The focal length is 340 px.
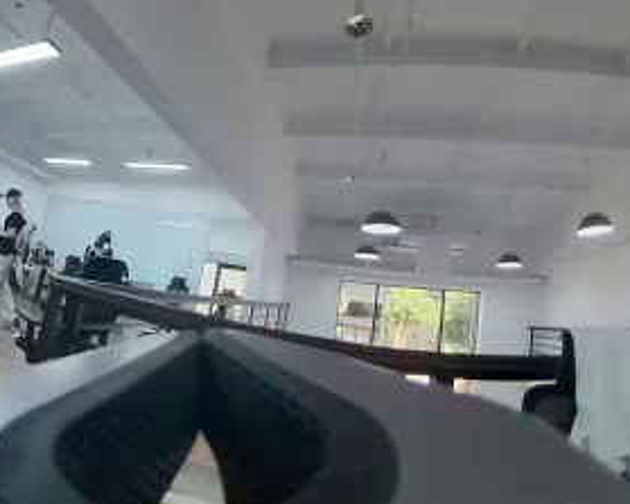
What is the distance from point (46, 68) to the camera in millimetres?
3186

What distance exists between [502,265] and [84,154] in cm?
784.5

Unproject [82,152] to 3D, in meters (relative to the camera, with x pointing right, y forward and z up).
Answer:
(-4.112, 4.944, 1.672)

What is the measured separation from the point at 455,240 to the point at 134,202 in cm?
588.2

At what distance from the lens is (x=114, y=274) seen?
197.5cm

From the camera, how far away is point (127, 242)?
5.169m

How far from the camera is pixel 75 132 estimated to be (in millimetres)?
4971

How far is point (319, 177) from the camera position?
227.61 inches

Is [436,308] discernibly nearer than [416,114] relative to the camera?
No

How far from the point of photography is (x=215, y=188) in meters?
5.583

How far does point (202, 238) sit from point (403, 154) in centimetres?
343.1

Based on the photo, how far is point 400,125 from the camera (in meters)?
4.567

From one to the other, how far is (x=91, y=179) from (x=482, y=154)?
6.453 metres

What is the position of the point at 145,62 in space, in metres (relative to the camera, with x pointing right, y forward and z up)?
(-0.866, 1.465, 1.007)

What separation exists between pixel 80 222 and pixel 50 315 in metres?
4.783

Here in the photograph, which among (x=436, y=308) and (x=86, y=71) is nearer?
(x=86, y=71)

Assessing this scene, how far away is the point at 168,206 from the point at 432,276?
15.663ft

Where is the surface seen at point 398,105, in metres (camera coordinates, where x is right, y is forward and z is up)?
(1.135, 4.201, 1.788)

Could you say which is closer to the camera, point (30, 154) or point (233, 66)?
point (233, 66)

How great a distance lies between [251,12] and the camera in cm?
272.7

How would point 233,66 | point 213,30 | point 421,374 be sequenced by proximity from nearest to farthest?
point 421,374 < point 213,30 < point 233,66

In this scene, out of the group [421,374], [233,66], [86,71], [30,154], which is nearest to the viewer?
[421,374]

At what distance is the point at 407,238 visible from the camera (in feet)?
21.709
